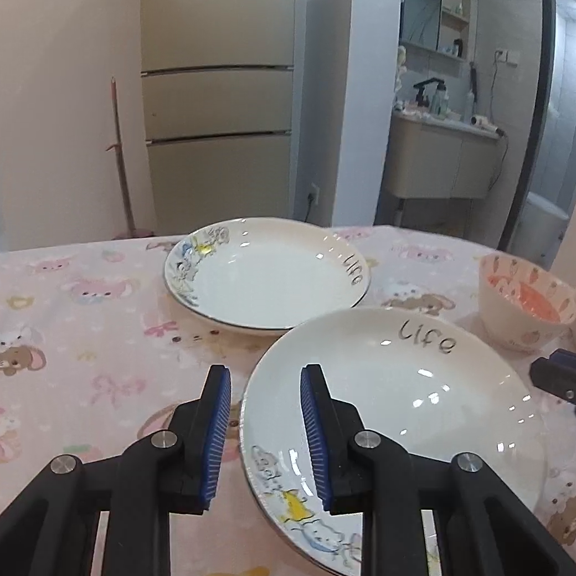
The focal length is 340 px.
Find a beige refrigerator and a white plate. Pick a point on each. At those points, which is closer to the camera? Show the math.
Beige refrigerator: at (209, 134), depth ≈ 107.4 cm
White plate: at (248, 274), depth ≈ 36.9 cm
Depths: 36.9 < 107.4
Closer: white plate
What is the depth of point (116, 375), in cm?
24.5
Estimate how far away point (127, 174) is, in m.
1.319
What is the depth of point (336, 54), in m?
1.163
